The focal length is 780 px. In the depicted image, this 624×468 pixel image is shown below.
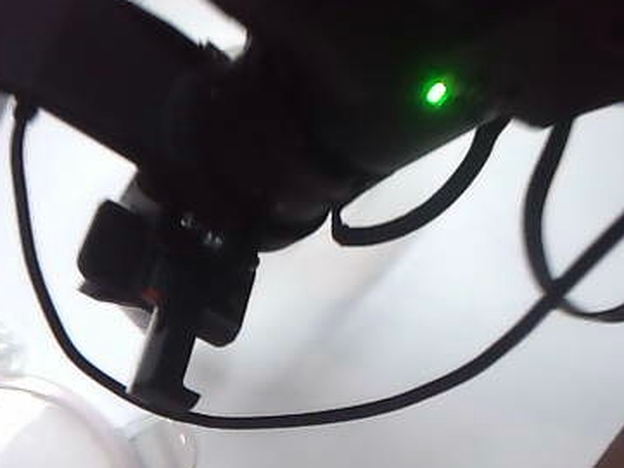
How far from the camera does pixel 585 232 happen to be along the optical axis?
0.455 meters

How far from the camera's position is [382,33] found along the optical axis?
0.183 meters

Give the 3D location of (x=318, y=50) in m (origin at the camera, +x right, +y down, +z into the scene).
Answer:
(0.002, -0.043, 0.188)

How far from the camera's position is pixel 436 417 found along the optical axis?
0.407m

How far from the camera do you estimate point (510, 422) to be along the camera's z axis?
1.331ft

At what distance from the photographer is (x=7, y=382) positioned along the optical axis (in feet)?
1.361

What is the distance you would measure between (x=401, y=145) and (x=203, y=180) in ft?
0.232

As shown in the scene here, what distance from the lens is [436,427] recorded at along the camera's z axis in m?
0.405

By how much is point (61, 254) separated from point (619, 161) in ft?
1.098

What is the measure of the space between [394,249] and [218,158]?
0.224m

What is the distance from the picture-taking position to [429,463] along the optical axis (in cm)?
39.7

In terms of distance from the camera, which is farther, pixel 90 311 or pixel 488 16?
pixel 90 311

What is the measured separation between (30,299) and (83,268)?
19.6 centimetres

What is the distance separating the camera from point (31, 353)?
0.425m

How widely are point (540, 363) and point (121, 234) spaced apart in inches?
9.98

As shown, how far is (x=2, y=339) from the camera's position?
0.428m

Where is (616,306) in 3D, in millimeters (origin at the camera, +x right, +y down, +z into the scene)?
(173, 41, 433)

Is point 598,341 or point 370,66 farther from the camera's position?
point 598,341

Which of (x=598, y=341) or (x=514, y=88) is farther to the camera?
(x=598, y=341)

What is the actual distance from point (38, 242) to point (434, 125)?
31.4cm

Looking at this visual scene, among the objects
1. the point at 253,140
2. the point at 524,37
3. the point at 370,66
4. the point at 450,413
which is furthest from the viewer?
the point at 450,413

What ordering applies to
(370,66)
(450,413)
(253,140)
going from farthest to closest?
(450,413), (253,140), (370,66)

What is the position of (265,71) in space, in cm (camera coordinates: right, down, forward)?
(-1.3, -4.4, 22.0)
